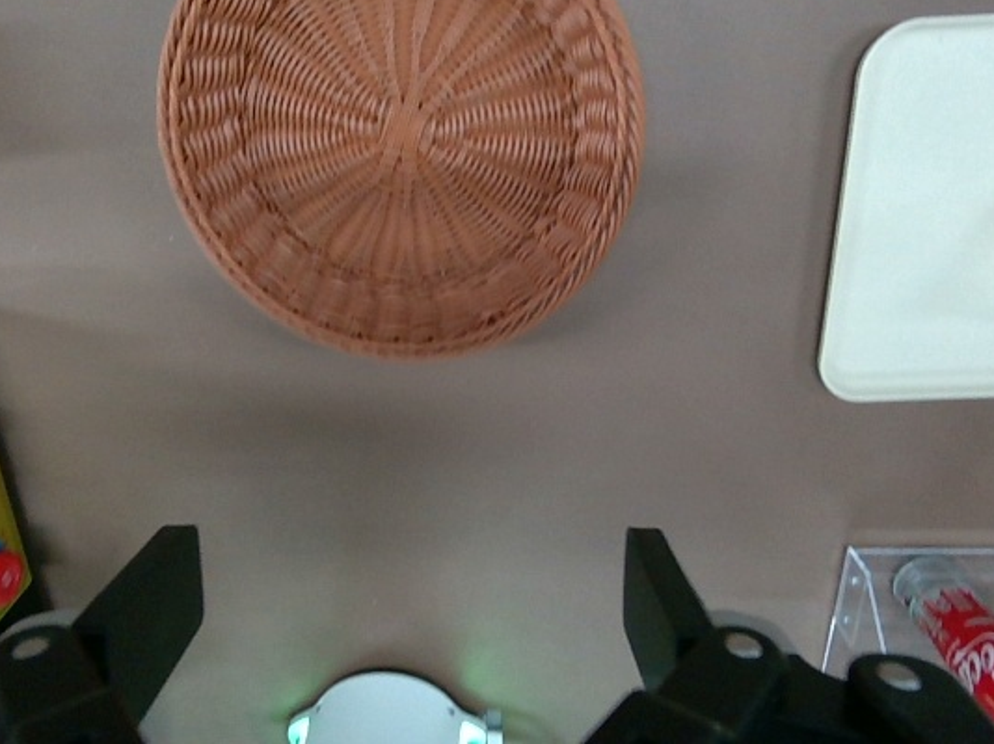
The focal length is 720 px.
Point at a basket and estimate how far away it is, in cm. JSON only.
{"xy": [401, 110], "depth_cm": 47.2}
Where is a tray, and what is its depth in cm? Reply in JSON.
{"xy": [944, 207], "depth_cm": 49.0}
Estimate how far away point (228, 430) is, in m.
0.58
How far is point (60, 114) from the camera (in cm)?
49.0
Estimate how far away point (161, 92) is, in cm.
42.9
